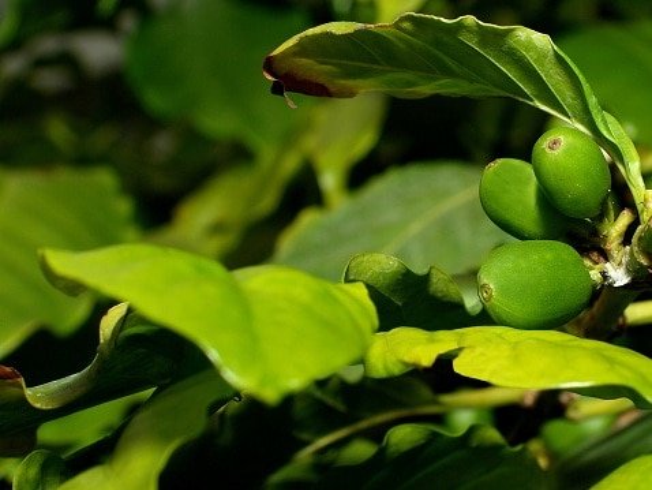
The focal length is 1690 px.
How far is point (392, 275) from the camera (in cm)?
23.1
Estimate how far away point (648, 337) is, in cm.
34.4
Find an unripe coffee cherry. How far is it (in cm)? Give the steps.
Position in the image: (534, 284)
Edges: (478, 285), (592, 283)
Apparent size = sqrt((592 - 478)**2 + (285 - 283)**2) = 114 px
Real size ~ 1.5 cm
Depth = focal length * real size / apparent size = 1690 * 1.5 / 114 = 22.2 cm
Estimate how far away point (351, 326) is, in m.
0.192
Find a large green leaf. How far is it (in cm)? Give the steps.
Position in the image: (446, 71)
Edges: (285, 41), (615, 123)
Apparent size = sqrt((615 - 285)**2 + (123 - 41)**2) = 340 px
Real size ~ 4.6 cm
Depth = focal length * real size / apparent size = 1690 * 4.6 / 340 = 22.9 cm
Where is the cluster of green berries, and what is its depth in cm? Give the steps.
Position in the image: (542, 229)
Edges: (521, 328), (564, 127)
Apparent size = sqrt((564 - 521)**2 + (328 - 127)**2) = 206 px
Real size ~ 2.7 cm
Depth = focal length * real size / apparent size = 1690 * 2.7 / 206 = 22.2 cm
